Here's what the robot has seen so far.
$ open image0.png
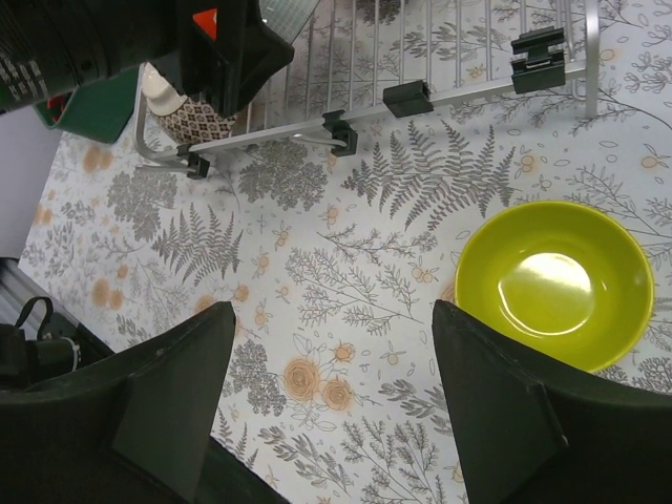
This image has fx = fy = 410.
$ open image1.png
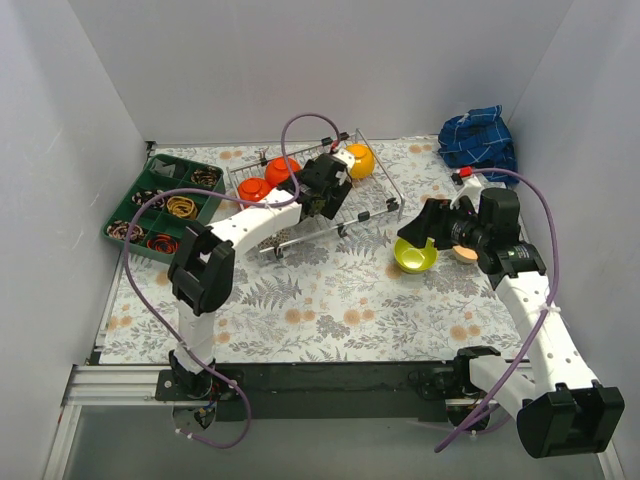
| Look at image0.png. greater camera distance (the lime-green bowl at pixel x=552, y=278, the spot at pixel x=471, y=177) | The spot at pixel x=471, y=177. |
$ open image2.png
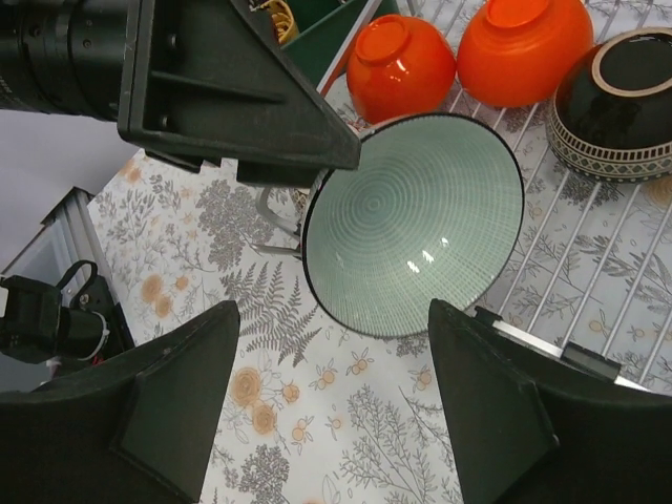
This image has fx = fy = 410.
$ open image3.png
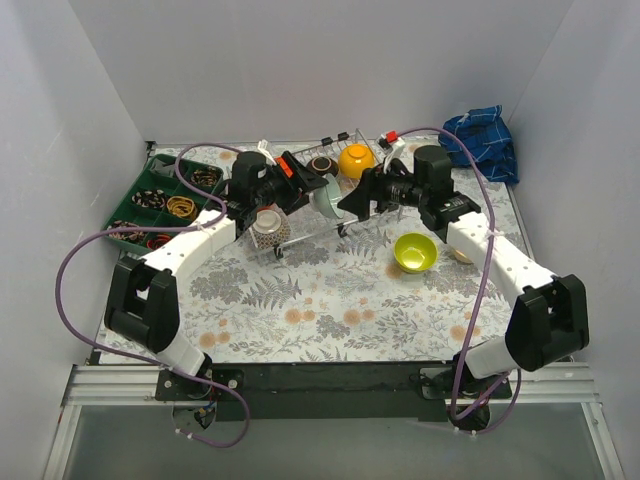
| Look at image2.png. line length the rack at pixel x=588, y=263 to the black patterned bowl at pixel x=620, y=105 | 12.4 cm. |
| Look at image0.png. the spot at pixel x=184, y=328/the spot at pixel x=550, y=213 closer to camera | The spot at pixel x=184, y=328. |
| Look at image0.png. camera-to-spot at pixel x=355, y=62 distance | 41.8 cm. |
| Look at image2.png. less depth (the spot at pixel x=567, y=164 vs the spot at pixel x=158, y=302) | The spot at pixel x=567, y=164. |
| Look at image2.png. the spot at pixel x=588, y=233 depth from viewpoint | 33.8 cm. |
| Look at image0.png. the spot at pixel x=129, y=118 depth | 60.5 cm. |
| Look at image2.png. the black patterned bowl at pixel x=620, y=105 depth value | 26.3 cm. |
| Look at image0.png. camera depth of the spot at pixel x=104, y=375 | 8.0 cm. |
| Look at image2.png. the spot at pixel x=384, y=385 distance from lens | 37.0 cm. |
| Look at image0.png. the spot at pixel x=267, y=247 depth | 44.0 cm. |
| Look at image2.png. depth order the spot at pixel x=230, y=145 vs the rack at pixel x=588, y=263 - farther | The rack at pixel x=588, y=263. |
